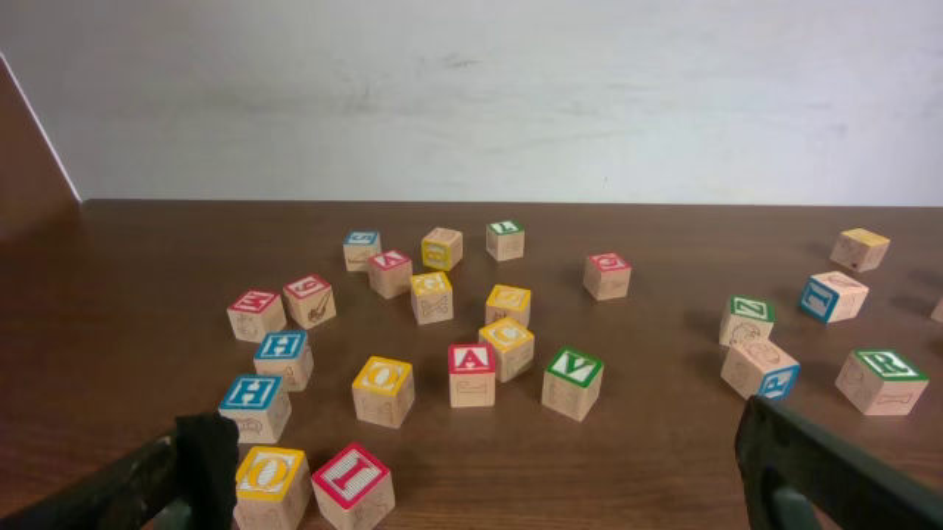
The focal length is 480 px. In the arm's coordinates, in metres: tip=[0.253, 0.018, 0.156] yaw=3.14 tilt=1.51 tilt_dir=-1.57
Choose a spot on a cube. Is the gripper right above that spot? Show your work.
Cube: pixel (385, 387)
Spot straight below the gripper: below the image
Gap right in the image ≈ -0.053 m
Gap up in the image ≈ 0.155 m
Image right, in the arm's axes = (cos(yaw), sin(yaw)) = (cos(3.14), sin(3.14)) = (-1.000, 0.002)
Image up, in the arm's axes = (-sin(yaw), cos(yaw)) = (-0.002, -1.000)
Move = gap right × image right + gap up × image up = -0.053 × (-1.000, 0.002) + 0.155 × (-0.002, -1.000) = (0.053, -0.155) m
Goal = tip + move = (0.253, 0.018) + (0.053, -0.155) = (0.306, -0.137) m
Distance to move = √(0.053² + (-0.155)²) = 0.164 m
Lined up (within 0.02 m)? 0.164 ≥ 0.02, so no
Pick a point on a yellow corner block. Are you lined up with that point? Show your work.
Yellow corner block: pixel (270, 465)
Spot straight below the gripper: below the image
Gap right in the image ≈ -0.104 m
Gap up in the image ≈ 0.098 m
Image right, in the arm's axes = (cos(yaw), sin(yaw)) = (cos(3.14), sin(3.14)) = (-1.000, 0.002)
Image up, in the arm's axes = (-sin(yaw), cos(yaw)) = (-0.002, -1.000)
Move = gap right × image right + gap up × image up = -0.104 × (-1.000, 0.002) + 0.098 × (-0.002, -1.000) = (0.104, -0.098) m
Goal = tip + move = (0.253, 0.018) + (0.104, -0.098) = (0.357, -0.080) m
Distance to move = √(0.104² + (-0.098)²) = 0.143 m
Lined up (within 0.02 m)? 0.143 ≥ 0.02, so no
